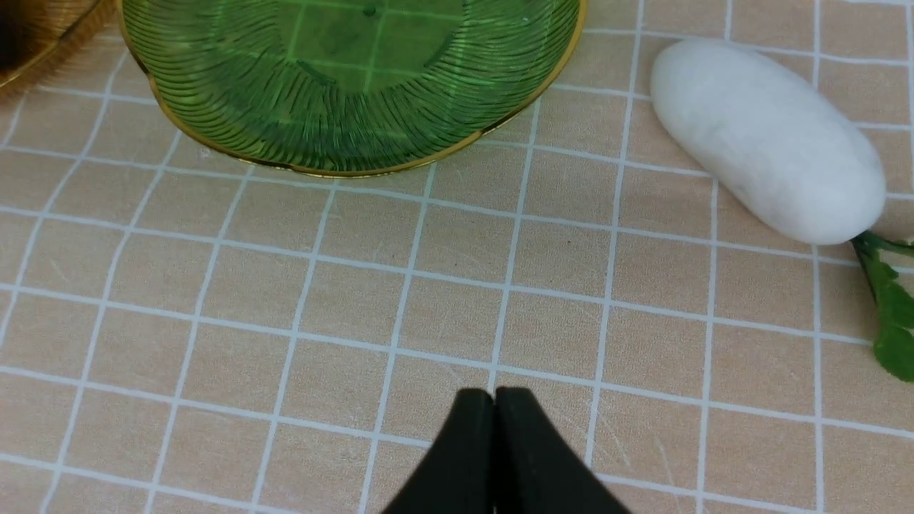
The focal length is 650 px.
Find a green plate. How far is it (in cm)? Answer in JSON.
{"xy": [343, 86], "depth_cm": 36.8}
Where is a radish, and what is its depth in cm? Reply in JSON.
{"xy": [764, 135], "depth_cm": 30.6}
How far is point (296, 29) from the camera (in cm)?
37.9
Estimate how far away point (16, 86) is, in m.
0.34
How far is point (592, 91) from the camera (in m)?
0.35
